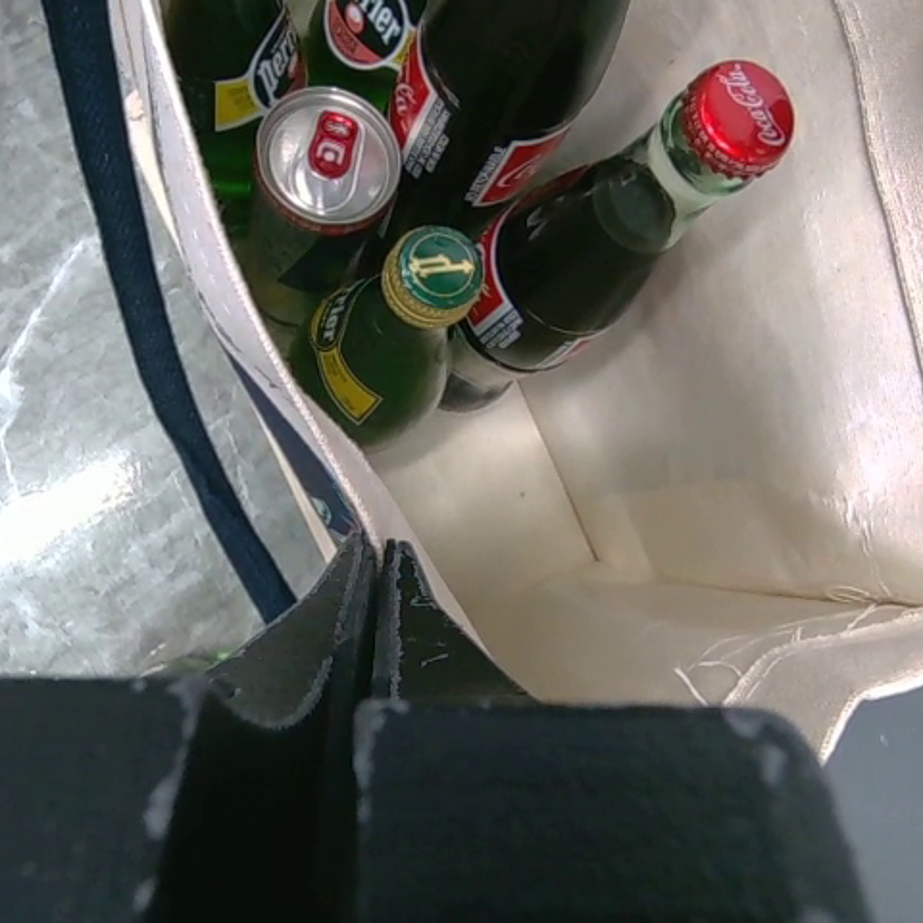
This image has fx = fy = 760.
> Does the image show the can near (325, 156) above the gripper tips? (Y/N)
Y
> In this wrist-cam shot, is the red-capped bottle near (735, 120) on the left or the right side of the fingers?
right
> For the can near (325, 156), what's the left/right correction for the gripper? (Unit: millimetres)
left 28 millimetres
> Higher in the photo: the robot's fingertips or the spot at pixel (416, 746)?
the robot's fingertips
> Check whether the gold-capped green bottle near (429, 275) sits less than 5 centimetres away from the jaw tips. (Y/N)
N
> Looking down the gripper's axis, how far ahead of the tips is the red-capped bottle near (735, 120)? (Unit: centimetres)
roughly 9.0 centimetres
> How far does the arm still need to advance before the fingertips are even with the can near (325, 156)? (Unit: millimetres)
roughly 171 millimetres
